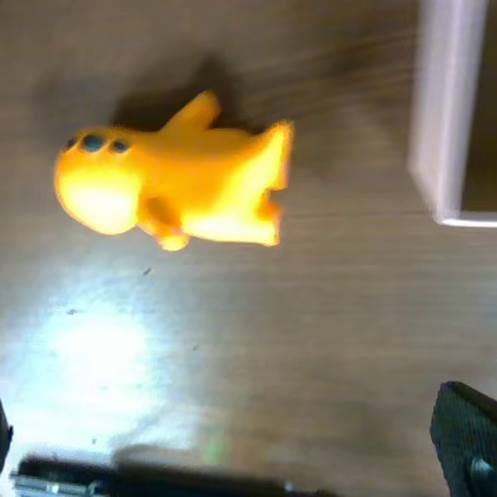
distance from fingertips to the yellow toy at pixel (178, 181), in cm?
16.1

